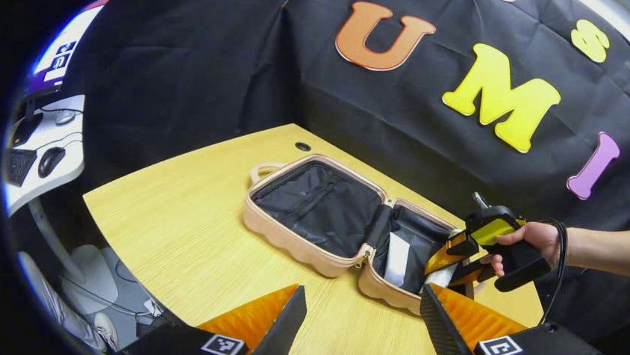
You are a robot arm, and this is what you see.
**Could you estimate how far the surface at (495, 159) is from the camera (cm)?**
56.7 cm.

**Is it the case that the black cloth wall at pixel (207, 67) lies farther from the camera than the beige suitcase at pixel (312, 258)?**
Yes.

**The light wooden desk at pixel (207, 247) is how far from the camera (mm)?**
307 mm.

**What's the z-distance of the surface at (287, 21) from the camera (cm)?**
65.3 cm.

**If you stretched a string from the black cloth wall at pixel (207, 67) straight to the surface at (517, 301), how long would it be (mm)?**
1187 mm.

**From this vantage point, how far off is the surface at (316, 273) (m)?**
0.331 m.

